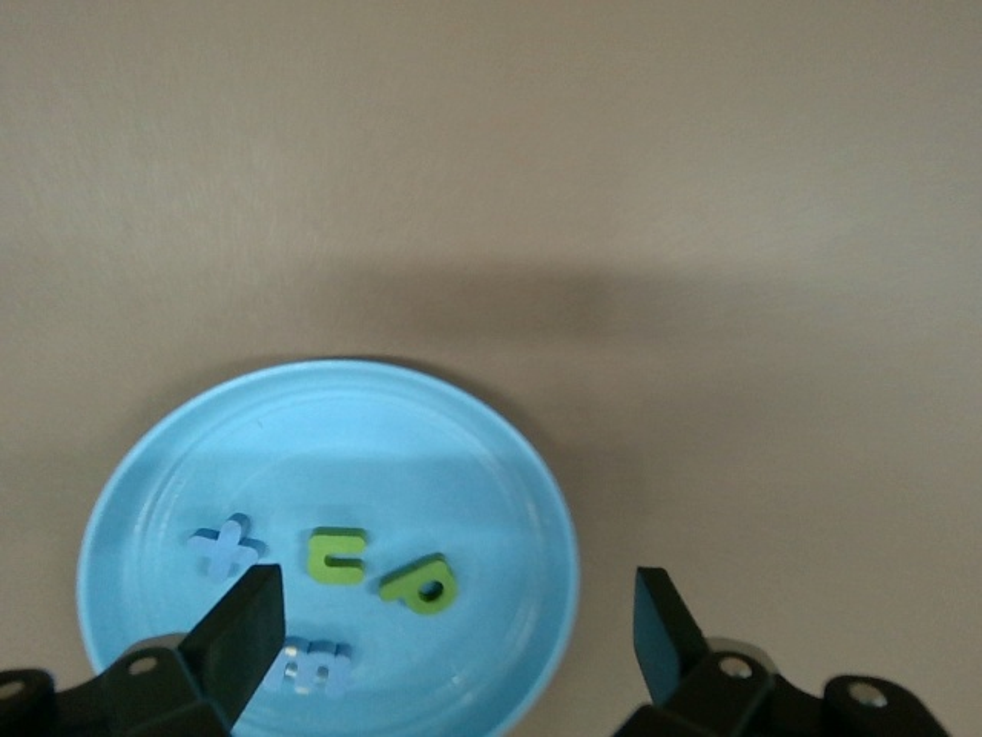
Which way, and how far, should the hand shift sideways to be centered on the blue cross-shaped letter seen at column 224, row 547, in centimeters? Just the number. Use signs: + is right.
-10.5
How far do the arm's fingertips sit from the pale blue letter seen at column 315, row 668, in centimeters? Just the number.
14.3
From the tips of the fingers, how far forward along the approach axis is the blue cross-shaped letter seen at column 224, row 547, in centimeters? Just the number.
8.5
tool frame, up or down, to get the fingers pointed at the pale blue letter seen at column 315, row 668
down
